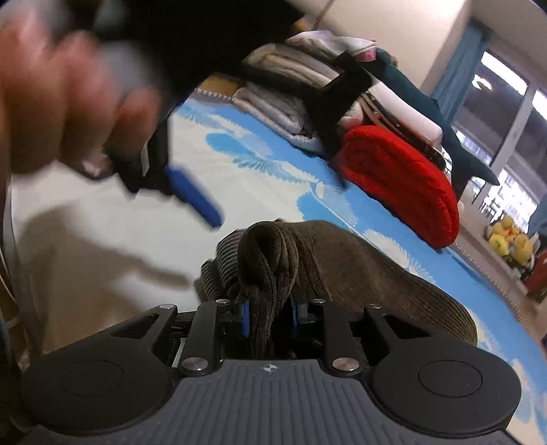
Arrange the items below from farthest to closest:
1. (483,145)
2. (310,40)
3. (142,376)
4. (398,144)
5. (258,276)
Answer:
(483,145) > (310,40) > (398,144) > (258,276) > (142,376)

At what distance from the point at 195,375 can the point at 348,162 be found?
1031 mm

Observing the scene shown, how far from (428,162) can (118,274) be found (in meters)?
1.047

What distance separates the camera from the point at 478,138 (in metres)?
1.583

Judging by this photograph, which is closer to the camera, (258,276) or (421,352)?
(421,352)

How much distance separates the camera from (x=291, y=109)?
3.400ft

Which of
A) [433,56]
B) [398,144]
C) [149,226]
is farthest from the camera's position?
[433,56]

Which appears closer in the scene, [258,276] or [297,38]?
[258,276]

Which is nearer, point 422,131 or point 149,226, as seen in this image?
point 149,226

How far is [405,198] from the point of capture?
0.881 meters

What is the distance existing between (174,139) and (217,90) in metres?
0.830

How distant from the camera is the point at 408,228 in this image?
85.8cm

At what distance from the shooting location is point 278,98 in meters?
1.066

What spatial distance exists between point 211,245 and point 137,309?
4.57 inches

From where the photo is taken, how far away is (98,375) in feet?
0.145

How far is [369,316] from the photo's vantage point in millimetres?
85

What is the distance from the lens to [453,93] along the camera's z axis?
136.3 cm

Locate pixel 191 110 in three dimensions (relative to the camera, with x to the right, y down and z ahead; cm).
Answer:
(-24.7, -37.1, 69.8)

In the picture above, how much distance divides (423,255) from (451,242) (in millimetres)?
297

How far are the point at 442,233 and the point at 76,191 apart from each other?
1.062 meters

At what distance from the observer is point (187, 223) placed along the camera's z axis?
276 mm

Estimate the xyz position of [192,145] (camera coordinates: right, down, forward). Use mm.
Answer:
(-157, -170, 472)

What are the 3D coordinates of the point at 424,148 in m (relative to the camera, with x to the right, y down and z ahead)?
(0.634, -0.346, 0.884)
